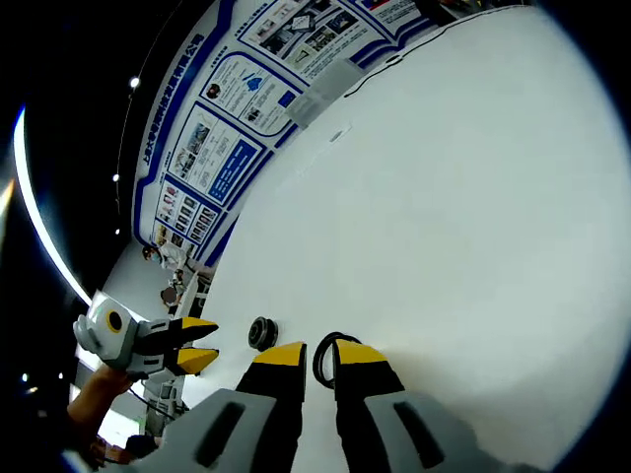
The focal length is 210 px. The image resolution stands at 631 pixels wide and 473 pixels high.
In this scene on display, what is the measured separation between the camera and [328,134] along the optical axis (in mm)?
531

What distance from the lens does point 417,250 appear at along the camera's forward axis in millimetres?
142

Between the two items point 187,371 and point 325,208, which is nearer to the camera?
point 187,371

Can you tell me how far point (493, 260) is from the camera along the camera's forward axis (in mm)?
91

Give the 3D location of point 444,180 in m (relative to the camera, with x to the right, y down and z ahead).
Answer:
(0.106, -0.054, 0.150)

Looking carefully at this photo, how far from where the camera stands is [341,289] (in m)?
0.185

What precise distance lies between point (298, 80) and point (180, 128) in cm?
148.5

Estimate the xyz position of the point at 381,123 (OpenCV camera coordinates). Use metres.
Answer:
(0.105, -0.207, 0.305)

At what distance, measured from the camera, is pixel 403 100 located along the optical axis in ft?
0.952

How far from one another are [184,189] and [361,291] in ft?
10.278

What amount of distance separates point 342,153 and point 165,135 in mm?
2741

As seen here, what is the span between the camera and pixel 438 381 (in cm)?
8.2

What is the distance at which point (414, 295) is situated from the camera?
12.7cm

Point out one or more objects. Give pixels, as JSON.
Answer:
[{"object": "rings", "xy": [324, 360]}]

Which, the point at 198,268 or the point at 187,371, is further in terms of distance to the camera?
the point at 198,268

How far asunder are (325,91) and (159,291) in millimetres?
4286

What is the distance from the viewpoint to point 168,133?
1.818 metres

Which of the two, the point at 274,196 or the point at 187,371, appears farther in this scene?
the point at 274,196
